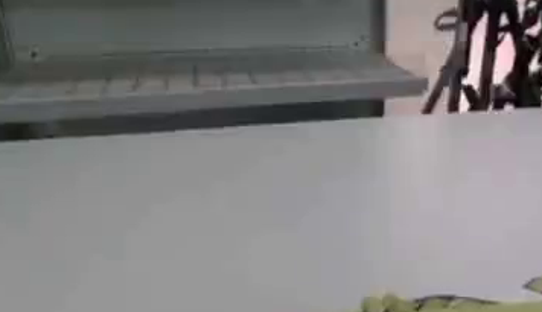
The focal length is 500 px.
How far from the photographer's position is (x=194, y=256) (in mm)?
334

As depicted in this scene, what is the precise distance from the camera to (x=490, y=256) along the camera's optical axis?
1.021ft

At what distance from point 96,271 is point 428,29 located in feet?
4.20

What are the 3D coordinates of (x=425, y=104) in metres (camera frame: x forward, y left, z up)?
(1.455, -0.457, 0.153)

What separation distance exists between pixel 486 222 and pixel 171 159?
29.6cm

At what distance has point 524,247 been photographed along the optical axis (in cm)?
31.8

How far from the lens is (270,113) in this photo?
1318 mm

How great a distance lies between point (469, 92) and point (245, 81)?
0.66 metres

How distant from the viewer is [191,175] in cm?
46.2

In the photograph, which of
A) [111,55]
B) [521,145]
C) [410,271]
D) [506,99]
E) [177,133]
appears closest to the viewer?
[410,271]

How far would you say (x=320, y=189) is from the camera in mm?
422

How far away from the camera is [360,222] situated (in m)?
0.36

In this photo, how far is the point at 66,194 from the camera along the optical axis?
0.43m

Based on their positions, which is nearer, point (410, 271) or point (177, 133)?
point (410, 271)

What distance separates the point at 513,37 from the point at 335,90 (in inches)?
18.17

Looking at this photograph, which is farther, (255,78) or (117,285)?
(255,78)

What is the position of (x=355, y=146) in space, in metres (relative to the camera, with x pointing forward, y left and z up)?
(0.514, -0.088, 0.009)

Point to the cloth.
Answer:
[376,309]
